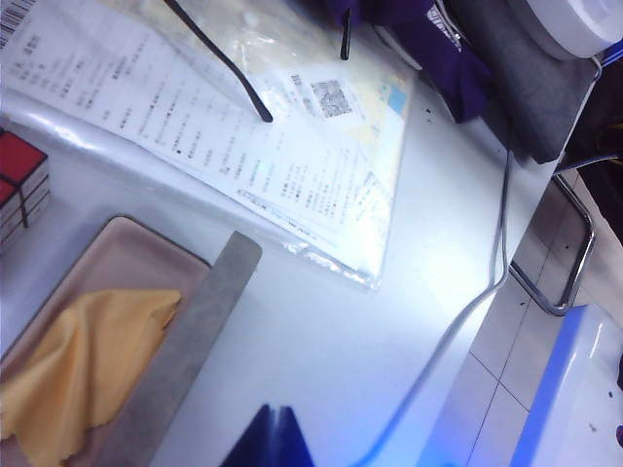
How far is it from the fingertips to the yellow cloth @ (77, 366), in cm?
16.6 cm
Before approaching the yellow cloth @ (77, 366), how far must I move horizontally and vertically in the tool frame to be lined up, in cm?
11.0 cm left, 8.3 cm down
